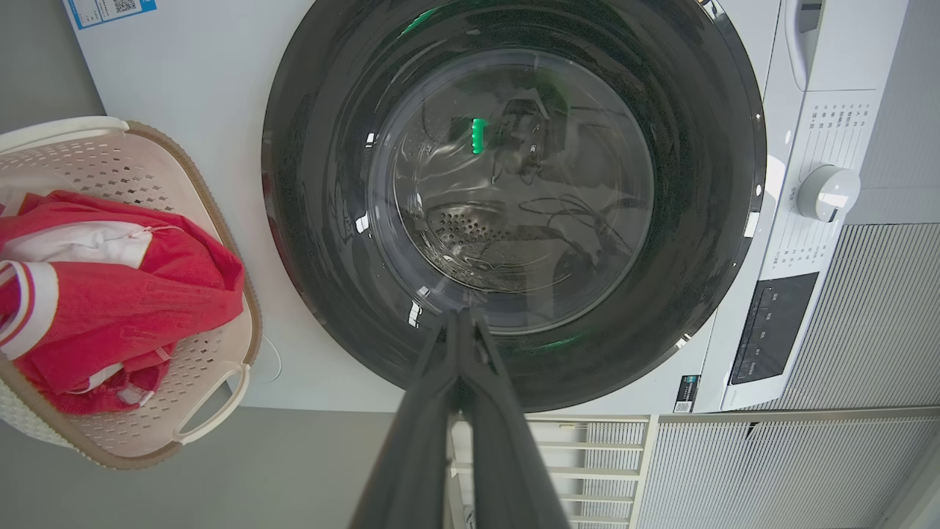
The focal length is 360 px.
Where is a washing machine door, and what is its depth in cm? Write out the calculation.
Location: (308, 220)
Edge pixels: (266, 206), (761, 206)
Apparent size = 761 − 266 = 495 px
Actual size ≈ 44.5 cm
Distance = focal length × actual size ÷ apparent size = 360 × 44.5 ÷ 495 = 32.4 cm
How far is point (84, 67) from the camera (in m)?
0.355
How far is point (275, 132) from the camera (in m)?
0.314
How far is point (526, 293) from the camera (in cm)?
40.3
